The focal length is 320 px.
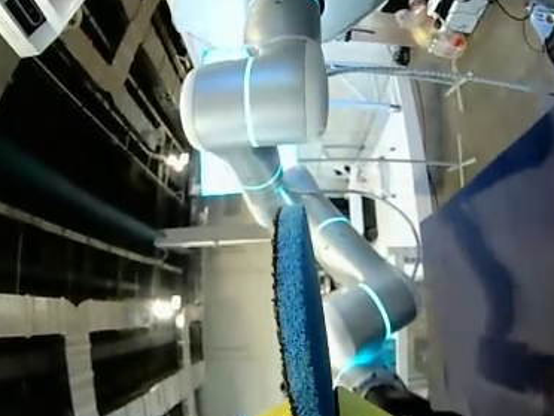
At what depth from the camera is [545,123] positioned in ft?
1.236

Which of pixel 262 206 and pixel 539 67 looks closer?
pixel 262 206

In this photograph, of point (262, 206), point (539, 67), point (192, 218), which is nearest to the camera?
point (262, 206)

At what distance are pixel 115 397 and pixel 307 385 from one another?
4846 mm

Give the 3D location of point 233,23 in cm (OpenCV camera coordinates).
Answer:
(-9.6, -35.6, 52.7)

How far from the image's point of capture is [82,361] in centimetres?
304.5

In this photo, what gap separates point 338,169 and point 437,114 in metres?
1.991

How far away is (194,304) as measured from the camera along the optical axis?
18.901 ft

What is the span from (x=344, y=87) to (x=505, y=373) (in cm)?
322.8

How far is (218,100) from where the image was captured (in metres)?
0.355

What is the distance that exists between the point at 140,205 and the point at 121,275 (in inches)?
46.50

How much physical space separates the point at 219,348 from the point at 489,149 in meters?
5.568

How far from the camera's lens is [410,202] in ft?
9.121

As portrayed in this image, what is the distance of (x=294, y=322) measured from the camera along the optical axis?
0.065 metres

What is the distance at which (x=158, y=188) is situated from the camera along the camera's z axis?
530.2 cm

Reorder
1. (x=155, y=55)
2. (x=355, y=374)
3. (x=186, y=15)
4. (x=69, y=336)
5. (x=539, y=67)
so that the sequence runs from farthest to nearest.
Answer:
(x=155, y=55)
(x=69, y=336)
(x=539, y=67)
(x=186, y=15)
(x=355, y=374)

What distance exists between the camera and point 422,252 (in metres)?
0.984

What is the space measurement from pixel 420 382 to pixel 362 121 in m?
3.223

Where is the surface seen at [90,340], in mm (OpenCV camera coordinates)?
(-2508, 1538, 3312)

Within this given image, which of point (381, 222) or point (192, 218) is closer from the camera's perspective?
point (381, 222)

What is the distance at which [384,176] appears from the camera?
3.677 m

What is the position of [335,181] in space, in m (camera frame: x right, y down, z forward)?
(0.814, -0.386, 4.381)

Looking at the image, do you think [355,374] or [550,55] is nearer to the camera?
[355,374]
